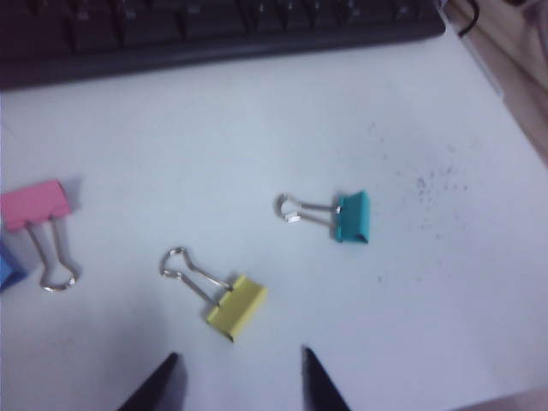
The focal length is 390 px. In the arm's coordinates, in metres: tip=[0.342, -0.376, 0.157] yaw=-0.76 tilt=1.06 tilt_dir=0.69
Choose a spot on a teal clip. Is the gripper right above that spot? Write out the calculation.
Teal clip: pixel (351, 217)
Spot straight below the gripper: (217, 393)
Gap right in the picture ≈ 0.059 m
Gap up in the picture ≈ 0.084 m
Picture right, in the arm's axes = (cos(yaw), sin(yaw)) = (cos(-0.76), sin(-0.76)) = (0.725, -0.689)
Picture up, in the arm's axes = (-sin(yaw), cos(yaw)) = (0.689, 0.725)
Move = gap right · picture right + gap up · picture up = 0.059 · (0.725, -0.689) + 0.084 · (0.689, 0.725) = (0.101, 0.020) m
New position = tip + move = (0.342, -0.376) + (0.101, 0.020) = (0.443, -0.356) m
Length of the move = √(0.101² + 0.020²) = 0.103 m
Lined up (within 0.02 m)? 0.103 ≥ 0.02, so no
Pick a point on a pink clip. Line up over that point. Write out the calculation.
Pink clip: pixel (34, 205)
Spot straight below the gripper: (217, 393)
Gap right in the picture ≈ -0.088 m
Gap up in the picture ≈ 0.071 m
Picture right, in the arm's axes = (cos(yaw), sin(yaw)) = (cos(-0.76), sin(-0.76)) = (0.725, -0.689)
Picture up, in the arm's axes = (-sin(yaw), cos(yaw)) = (0.689, 0.725)
Move = gap right · picture right + gap up · picture up = -0.088 · (0.725, -0.689) + 0.071 · (0.689, 0.725) = (-0.015, 0.112) m
New position = tip + move = (0.342, -0.376) + (-0.015, 0.112) = (0.327, -0.264) m
Length of the move = √((-0.015)² + 0.112²) = 0.113 m
Already lined up (within 0.02 m)? 0.113 ≥ 0.02, so no
